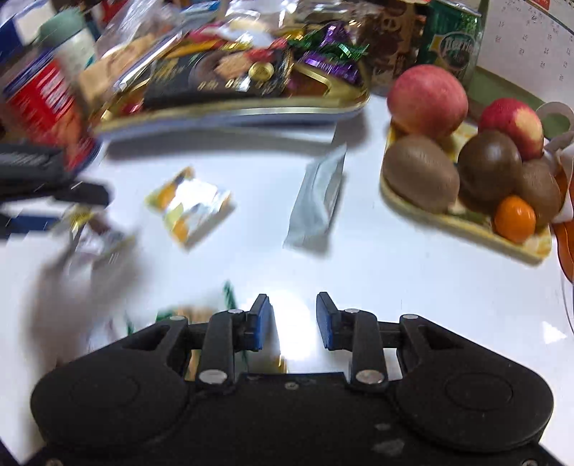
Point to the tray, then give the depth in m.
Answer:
(229, 115), 0.198 m

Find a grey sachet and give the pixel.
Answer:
(316,204)

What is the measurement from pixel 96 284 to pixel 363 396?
22.4 cm

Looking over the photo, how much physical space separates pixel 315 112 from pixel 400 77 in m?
0.09

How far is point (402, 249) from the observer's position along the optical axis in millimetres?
186

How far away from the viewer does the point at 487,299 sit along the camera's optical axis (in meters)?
0.16

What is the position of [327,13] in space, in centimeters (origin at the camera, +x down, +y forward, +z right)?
(-31.7, 28.5, 4.8)

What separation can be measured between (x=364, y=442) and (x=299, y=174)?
0.20m

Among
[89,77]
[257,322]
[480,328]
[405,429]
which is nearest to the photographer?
[405,429]

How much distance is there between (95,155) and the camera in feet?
0.84

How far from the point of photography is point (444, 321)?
15.8 cm

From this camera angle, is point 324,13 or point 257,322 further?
point 324,13

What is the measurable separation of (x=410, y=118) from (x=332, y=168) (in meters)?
0.08

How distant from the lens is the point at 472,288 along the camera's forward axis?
0.17 m

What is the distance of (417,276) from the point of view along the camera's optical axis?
0.17m

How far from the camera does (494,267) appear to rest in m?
0.17

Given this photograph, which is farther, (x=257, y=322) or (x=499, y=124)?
(x=499, y=124)

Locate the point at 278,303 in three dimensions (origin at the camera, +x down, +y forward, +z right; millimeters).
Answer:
(45, 171, -9)

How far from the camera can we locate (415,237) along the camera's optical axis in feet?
0.62
